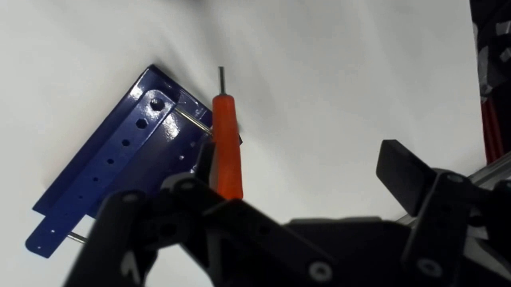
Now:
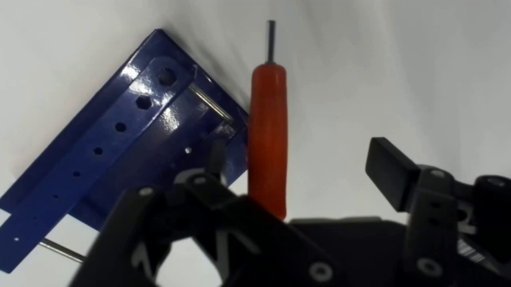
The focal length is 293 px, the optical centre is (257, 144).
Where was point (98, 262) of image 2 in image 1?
on the gripper
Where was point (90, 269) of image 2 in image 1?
on the gripper
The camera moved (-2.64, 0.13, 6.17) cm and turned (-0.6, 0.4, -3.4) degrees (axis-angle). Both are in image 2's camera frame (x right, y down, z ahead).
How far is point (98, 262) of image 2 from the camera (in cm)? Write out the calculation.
Same point in image 1: it moves with the camera, so can't triangulate
Depth ~ 7.5 cm
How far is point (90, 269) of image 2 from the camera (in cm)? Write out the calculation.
Same point in image 1: it moves with the camera, so can't triangulate
Depth ~ 7.3 cm
